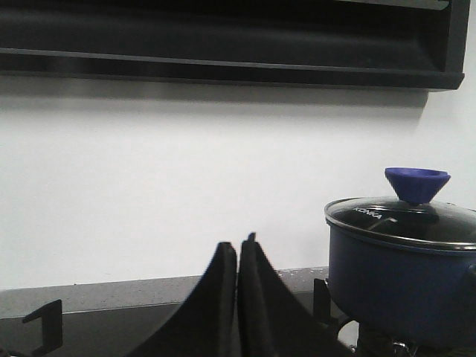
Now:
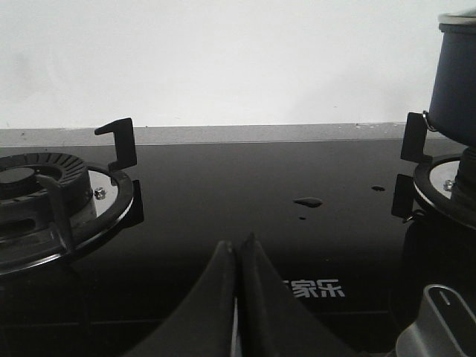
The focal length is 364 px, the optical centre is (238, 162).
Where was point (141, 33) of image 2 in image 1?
[77, 197]
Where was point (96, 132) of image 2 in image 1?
[24, 320]
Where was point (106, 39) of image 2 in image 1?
[41, 204]
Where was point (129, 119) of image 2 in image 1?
[58, 301]
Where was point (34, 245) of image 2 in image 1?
out of view
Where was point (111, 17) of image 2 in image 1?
[49, 185]
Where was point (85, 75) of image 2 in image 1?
[14, 238]
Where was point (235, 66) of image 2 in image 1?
[166, 223]
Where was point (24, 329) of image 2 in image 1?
out of view
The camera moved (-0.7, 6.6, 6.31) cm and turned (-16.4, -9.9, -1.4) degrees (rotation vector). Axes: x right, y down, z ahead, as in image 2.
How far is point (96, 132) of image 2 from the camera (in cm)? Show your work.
In image 1: (24, 320)
Lens distortion: small
Corrected for the turn = (24, 320) rotated by (16.4, 9.9, 1.4) degrees = (111, 196)
Parallax in y = 196 - 132 = 64 px
Pixels from centre = 196 - 162 = 34 px
Depth = (focal length * move down - pixels from centre * move ahead) / parallax = (364 * 6.6 - 34 * 6.31) / 64 = (2402.4 - 214.54) / 64 = 2187.86 / 64 = 34.2 cm
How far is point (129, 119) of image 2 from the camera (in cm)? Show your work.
In image 1: (58, 301)
Lens distortion: small
Corrected for the turn = (58, 301) rotated by (16.4, 9.9, 1.4) degrees = (137, 182)
Parallax in y = 182 - 119 = 63 px
Pixels from centre = 182 - 162 = 20 px
Depth = (focal length * move down - pixels from centre * move ahead) / parallax = (364 * 6.6 - 20 * 6.31) / 63 = (2402.4 - 126.2) / 63 = 2276.2 / 63 = 36.1 cm
